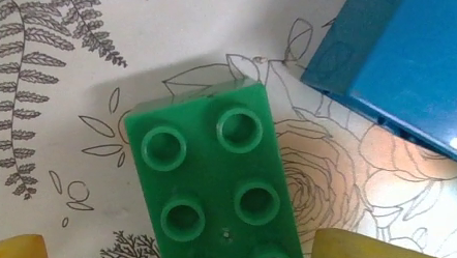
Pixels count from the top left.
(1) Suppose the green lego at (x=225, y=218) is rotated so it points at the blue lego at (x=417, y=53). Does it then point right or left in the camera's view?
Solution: right
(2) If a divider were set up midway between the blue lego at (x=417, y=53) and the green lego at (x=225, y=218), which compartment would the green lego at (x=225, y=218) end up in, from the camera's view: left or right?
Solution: left
